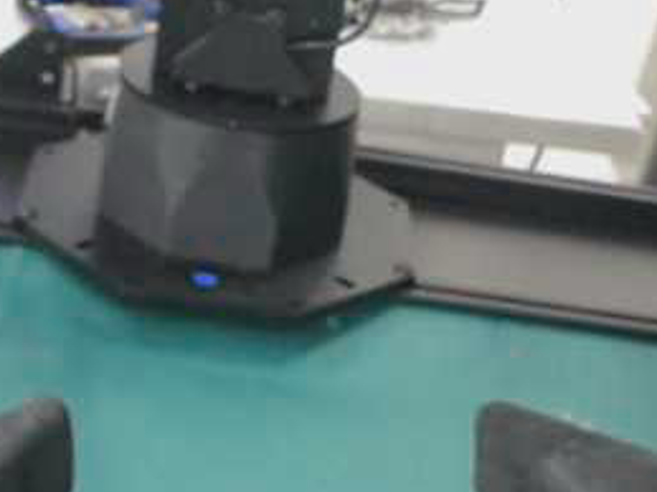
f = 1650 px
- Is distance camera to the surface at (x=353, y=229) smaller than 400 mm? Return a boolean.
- False
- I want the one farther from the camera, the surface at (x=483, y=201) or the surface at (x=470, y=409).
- The surface at (x=483, y=201)
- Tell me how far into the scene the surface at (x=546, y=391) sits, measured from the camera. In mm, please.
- 767 mm
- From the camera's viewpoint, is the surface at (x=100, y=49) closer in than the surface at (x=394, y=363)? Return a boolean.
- False
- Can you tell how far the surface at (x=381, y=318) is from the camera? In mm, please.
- 805 mm
